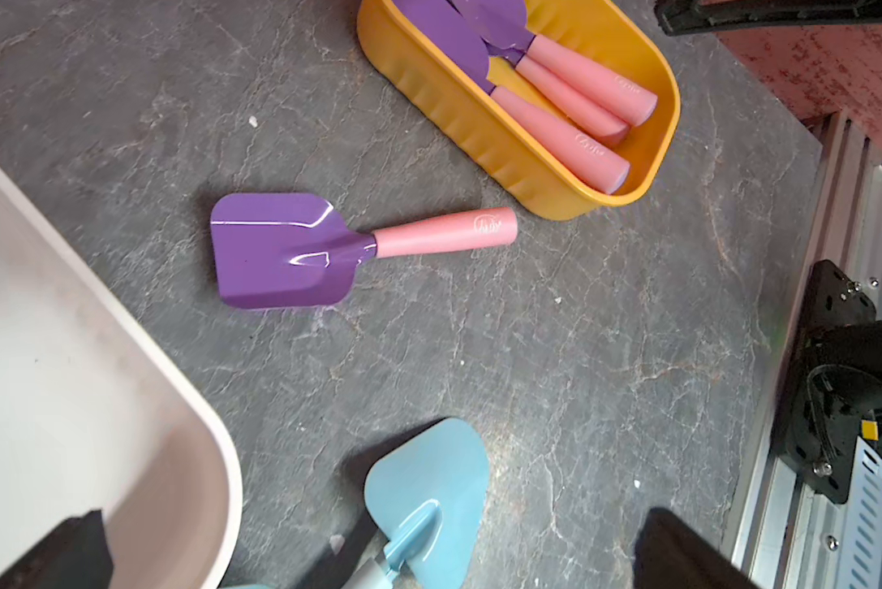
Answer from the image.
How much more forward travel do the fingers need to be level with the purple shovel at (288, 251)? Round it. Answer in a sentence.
Ignoring sideways offset, the purple shovel at (288, 251) is ahead of the fingertips along the approach axis by 23 cm.
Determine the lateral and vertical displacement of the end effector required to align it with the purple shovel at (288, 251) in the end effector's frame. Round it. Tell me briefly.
Move the gripper 5 cm left and 7 cm down.
